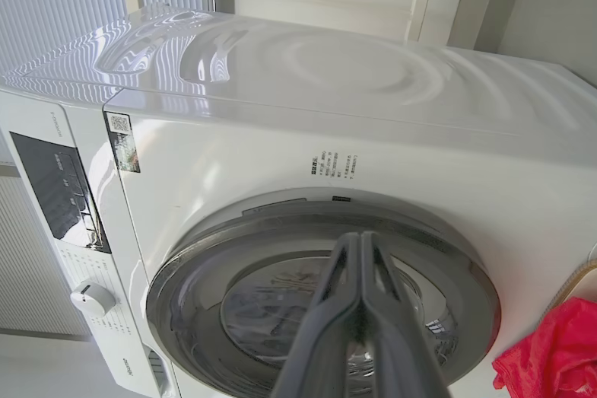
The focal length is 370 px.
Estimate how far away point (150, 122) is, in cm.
37.2
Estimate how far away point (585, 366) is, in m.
0.484
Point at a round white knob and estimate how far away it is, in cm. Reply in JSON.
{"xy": [93, 299], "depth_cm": 50.0}
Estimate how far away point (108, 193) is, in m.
0.418
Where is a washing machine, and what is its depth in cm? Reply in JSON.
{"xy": [229, 137], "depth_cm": 38.1}
